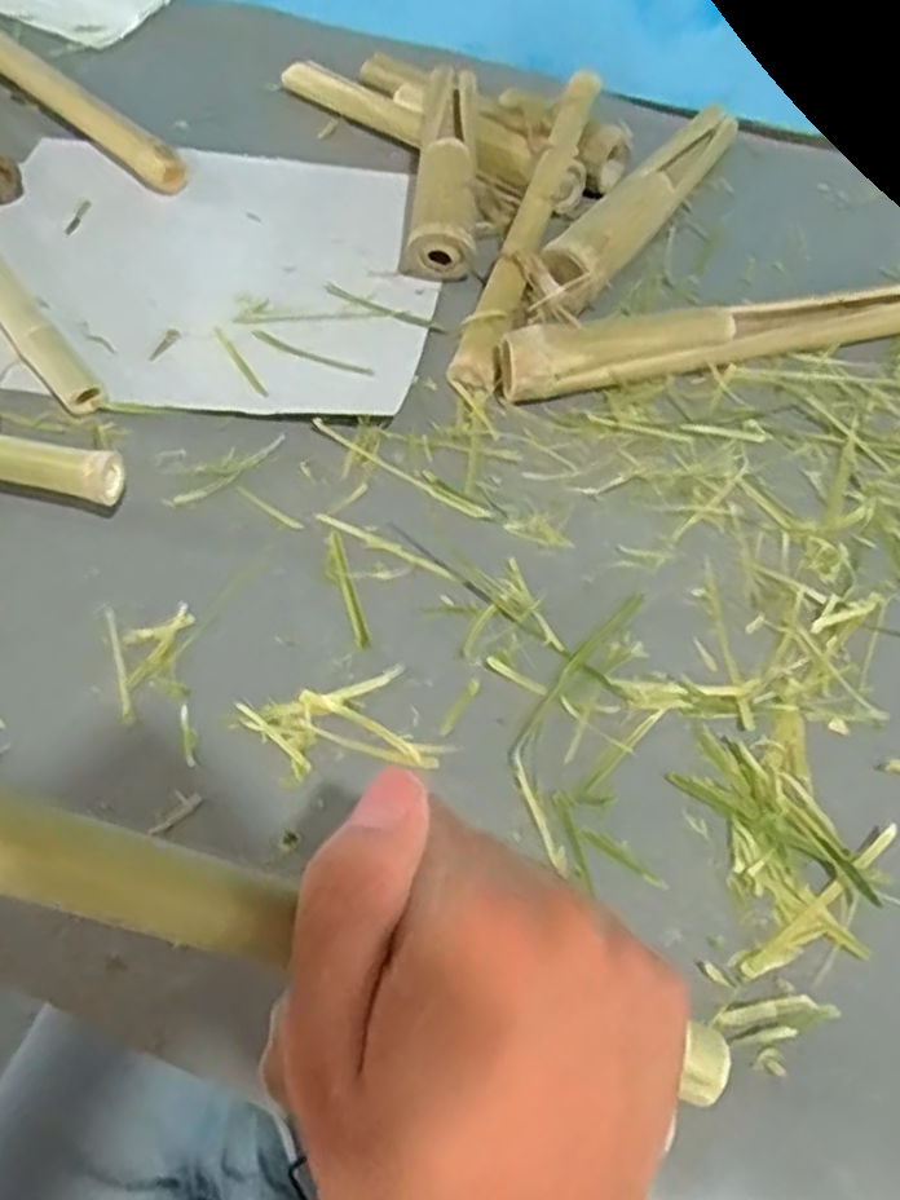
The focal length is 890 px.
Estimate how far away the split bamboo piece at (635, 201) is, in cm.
51.8
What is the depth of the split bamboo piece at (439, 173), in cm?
51.4
